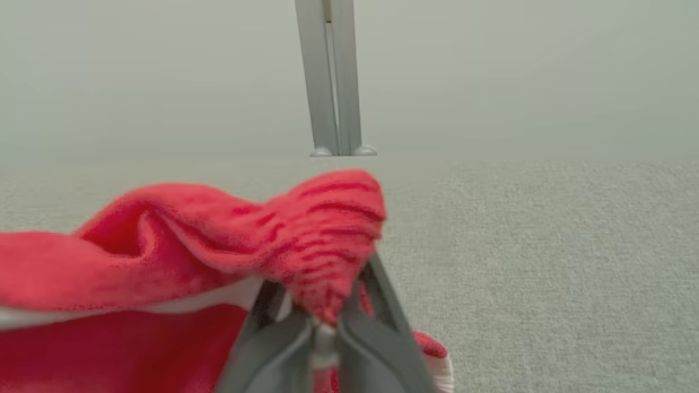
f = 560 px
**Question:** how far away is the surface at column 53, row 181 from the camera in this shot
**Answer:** roughly 21.0 inches

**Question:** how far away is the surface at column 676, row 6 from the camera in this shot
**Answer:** roughly 28.1 inches

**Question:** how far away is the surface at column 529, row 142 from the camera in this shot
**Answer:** roughly 32.4 inches

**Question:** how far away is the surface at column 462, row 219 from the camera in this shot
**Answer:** roughly 16.4 inches

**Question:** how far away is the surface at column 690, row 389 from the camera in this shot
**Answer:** roughly 11.1 inches

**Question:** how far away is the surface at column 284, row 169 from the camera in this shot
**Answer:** roughly 20.6 inches

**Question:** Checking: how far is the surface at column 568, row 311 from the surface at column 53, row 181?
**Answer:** roughly 18.7 inches

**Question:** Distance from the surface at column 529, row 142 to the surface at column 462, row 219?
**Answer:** roughly 17.8 inches

